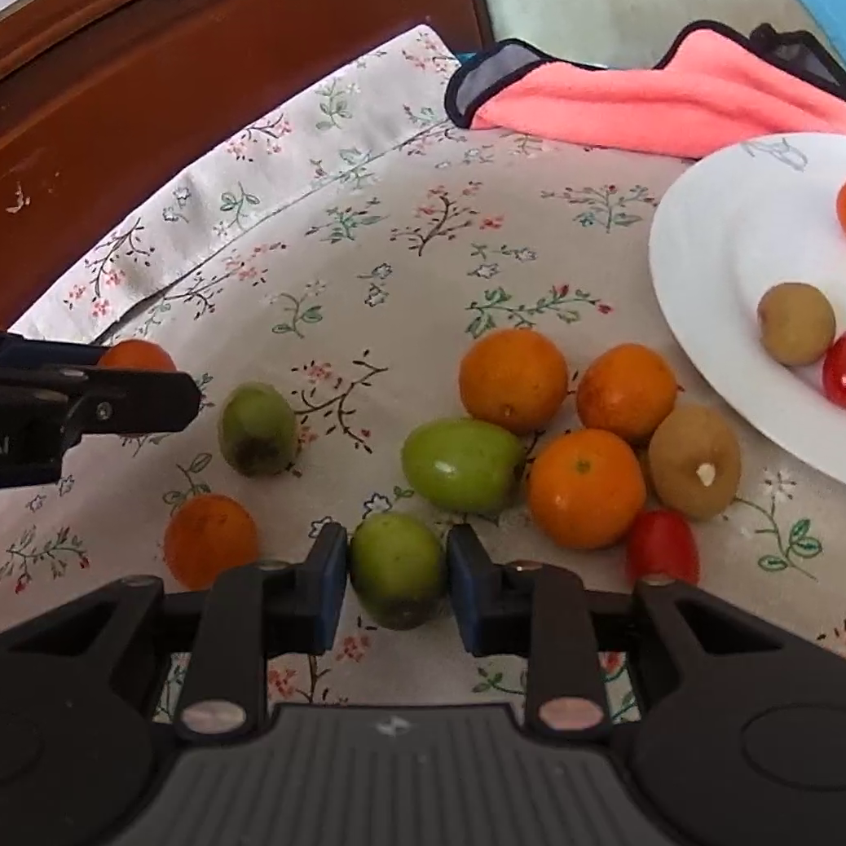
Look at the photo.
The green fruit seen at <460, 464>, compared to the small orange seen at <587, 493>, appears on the left side in the image.
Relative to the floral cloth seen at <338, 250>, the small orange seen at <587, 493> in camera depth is closer.
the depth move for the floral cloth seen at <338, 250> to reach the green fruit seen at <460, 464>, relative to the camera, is closer
